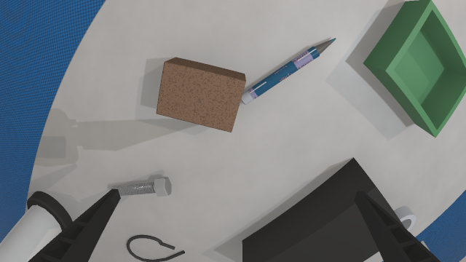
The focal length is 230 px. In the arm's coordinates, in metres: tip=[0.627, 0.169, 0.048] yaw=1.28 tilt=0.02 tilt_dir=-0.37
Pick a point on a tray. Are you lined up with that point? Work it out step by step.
Tray: pixel (421, 65)
Going straight down, the gripper lands at: (238, 107)
Offset right in the picture ≈ 0.187 m
Offset up in the picture ≈ 0.054 m
Picture right, in the arm's axes = (cos(yaw), sin(yaw)) = (cos(1.28), sin(1.28)) = (0.287, 0.958)
Picture up, in the arm's axes = (-sin(yaw), cos(yaw)) = (-0.958, 0.287)
Move = offset right * picture right + offset up * picture up = 0.187 * (0.287, 0.958) + 0.054 * (-0.958, 0.287) = (0.002, 0.195) m
Goal = tip + move = (0.627, 0.169) + (0.002, 0.195) = (0.629, 0.364) m
Length of the move = sqrt(0.002^2 + 0.195^2) = 0.195 m
Lined up (within 0.02 m)? 0.195 >= 0.02, so no
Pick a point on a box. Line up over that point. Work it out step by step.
Box: pixel (200, 93)
Going straight down, the gripper lands at: (238, 107)
Offset right in the picture ≈ -0.027 m
Offset up in the picture ≈ 0.021 m
Picture right, in the arm's axes = (cos(yaw), sin(yaw)) = (cos(1.28), sin(1.28)) = (0.287, 0.958)
Picture up, in the arm's axes = (-sin(yaw), cos(yaw)) = (-0.958, 0.287)
Move = offset right * picture right + offset up * picture up = -0.027 * (0.287, 0.958) + 0.021 * (-0.958, 0.287) = (-0.028, -0.020) m
Goal = tip + move = (0.627, 0.169) + (-0.028, -0.020) = (0.599, 0.149) m
Length of the move = sqrt((-0.028)^2 + (-0.020)^2) = 0.034 m
Lined up to begin with (within 0.02 m)? 0.034 >= 0.02, so no
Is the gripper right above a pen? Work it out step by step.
Pen: pixel (284, 72)
Going straight down, the gripper lands at: (238, 107)
Offset right in the picture ≈ 0.037 m
Offset up in the picture ≈ 0.033 m
Picture right, in the arm's axes = (cos(yaw), sin(yaw)) = (cos(1.28), sin(1.28)) = (0.287, 0.958)
Picture up, in the arm's axes = (-sin(yaw), cos(yaw)) = (-0.958, 0.287)
Move = offset right * picture right + offset up * picture up = 0.037 * (0.287, 0.958) + 0.033 * (-0.958, 0.287) = (-0.021, 0.045) m
Goal = tip + move = (0.627, 0.169) + (-0.021, 0.045) = (0.606, 0.214) m
Length of the move = sqrt((-0.021)^2 + 0.045^2) = 0.050 m
Lined up (within 0.02 m)? 0.050 >= 0.02, so no
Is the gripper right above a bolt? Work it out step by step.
Bolt: pixel (156, 187)
Going straight down, the gripper lands at: (238, 107)
Offset right in the picture ≈ -0.081 m
Offset up in the picture ≈ -0.078 m
Picture right, in the arm's axes = (cos(yaw), sin(yaw)) = (cos(1.28), sin(1.28)) = (0.287, 0.958)
Picture up, in the arm's axes = (-sin(yaw), cos(yaw)) = (-0.958, 0.287)
Move = offset right * picture right + offset up * picture up = -0.081 * (0.287, 0.958) + (-0.078) * (-0.958, 0.287) = (0.051, -0.100) m
Goal = tip + move = (0.627, 0.169) + (0.051, -0.100) = (0.678, 0.069) m
Length of the move = sqrt(0.051^2 + (-0.100)^2) = 0.112 m
Lined up (within 0.02 m)? 0.112 >= 0.02, so no
